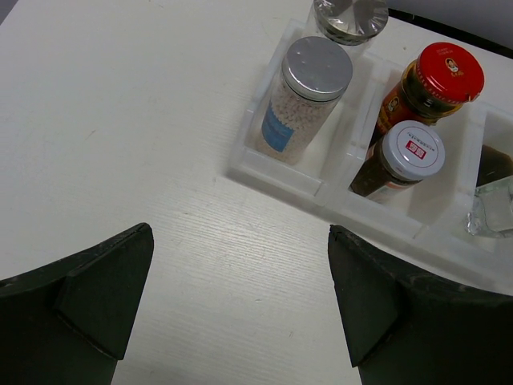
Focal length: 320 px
Prompt: Ignore everything else; how wide is the small jar located at (310, 83)? (in centimeters) Number only.
Response: 5.6

Prompt: What's the distance from my viewpoint to the red-lidded jar located at (444, 79)? (in centimeters) Number only.
Response: 28.5

Prompt: depth of the silver lid located at (316, 66)
(in centimeters) Number only.
Response: 25.1

Prompt: How wide must the gripper open to fit around the silver lid located at (316, 66)? (in centimeters) Number only.
Response: 5.5

Prompt: Compute the real length of the small jar located at (310, 83). (in centimeters) Number only.
Response: 13.1

